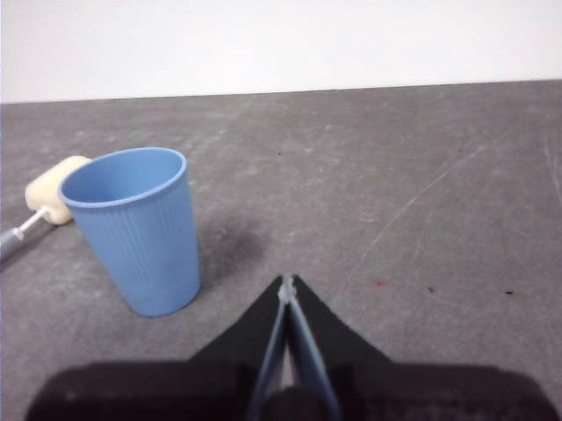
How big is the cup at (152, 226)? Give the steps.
Real span ≈ 12.1 cm
Edges: (108, 154), (194, 295)
Span in pixels = √((194 - 108)² + (295 - 154)²) = 165 px
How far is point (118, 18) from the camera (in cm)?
73.9
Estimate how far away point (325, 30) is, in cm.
67.6
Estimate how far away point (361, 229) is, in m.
0.36
